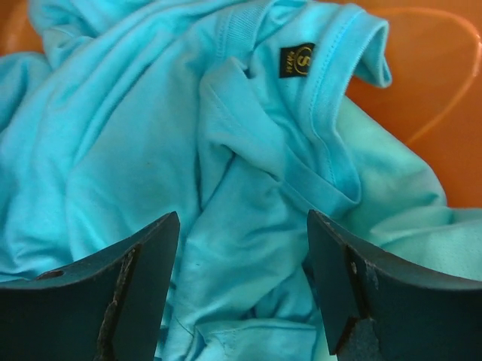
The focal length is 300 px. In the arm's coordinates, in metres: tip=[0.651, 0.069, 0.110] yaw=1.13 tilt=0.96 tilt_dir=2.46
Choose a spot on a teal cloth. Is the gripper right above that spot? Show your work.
Teal cloth: at (156, 109)
Spot straight below the gripper: (232, 216)
Offset right in the picture: about -0.042 m
Offset up in the picture: about 0.054 m
Picture right, in the arm's axes = (cos(yaw), sin(yaw)) = (cos(1.13), sin(1.13)) = (0.427, 0.904)
Picture up, in the arm's axes = (-sin(yaw), cos(yaw)) = (-0.904, 0.427)
Move = offset right * picture right + offset up * picture up = -0.042 * (0.427, 0.904) + 0.054 * (-0.904, 0.427) = (-0.067, -0.015) m
Target = tip + move = (0.651, 0.069) + (-0.067, -0.015) = (0.584, 0.054) m
Distance to move = sqrt((-0.067)^2 + (-0.015)^2) = 0.069 m
Lined up (within 0.02 m)? 0.069 >= 0.02, so no
